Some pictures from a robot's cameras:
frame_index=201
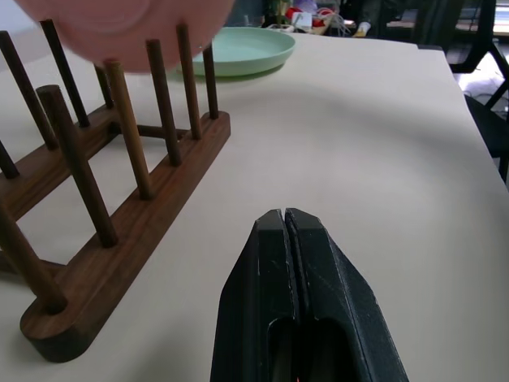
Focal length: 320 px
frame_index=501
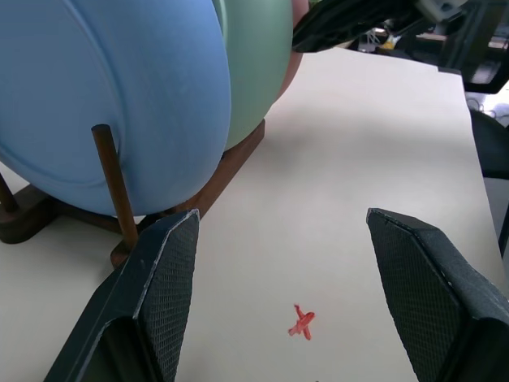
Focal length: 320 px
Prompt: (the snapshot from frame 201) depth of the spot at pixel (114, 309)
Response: 15.0 cm.

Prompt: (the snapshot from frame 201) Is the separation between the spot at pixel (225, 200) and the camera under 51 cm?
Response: Yep.

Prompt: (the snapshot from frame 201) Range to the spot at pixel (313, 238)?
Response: 7.7 cm.

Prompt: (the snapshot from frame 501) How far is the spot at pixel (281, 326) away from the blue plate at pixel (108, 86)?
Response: 14.2 cm.

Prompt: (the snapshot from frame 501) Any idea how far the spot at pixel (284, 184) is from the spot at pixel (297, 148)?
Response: 6.5 cm.

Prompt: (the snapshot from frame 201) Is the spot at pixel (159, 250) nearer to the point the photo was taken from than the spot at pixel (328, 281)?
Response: Nope.

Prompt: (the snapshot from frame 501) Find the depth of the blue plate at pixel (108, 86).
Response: 12.3 cm.

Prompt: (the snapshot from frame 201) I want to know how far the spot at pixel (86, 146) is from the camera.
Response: 25.2 cm.

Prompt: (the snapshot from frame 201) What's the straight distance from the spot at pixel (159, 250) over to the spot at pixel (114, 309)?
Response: 4.0 cm.

